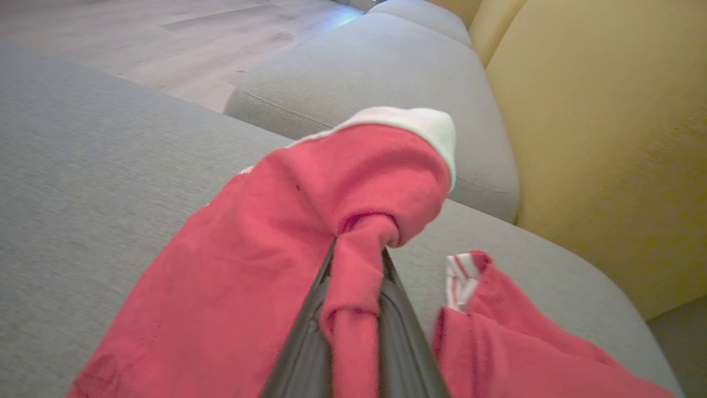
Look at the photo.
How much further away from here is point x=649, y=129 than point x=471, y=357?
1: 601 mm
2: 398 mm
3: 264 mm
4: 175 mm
4
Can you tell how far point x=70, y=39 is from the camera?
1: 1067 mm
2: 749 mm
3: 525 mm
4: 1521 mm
1
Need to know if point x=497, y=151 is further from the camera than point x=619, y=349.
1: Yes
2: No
1
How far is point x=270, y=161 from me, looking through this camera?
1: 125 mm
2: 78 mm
1
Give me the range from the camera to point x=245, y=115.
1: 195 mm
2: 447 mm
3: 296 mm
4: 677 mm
2
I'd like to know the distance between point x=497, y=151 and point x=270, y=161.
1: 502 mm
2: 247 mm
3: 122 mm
1
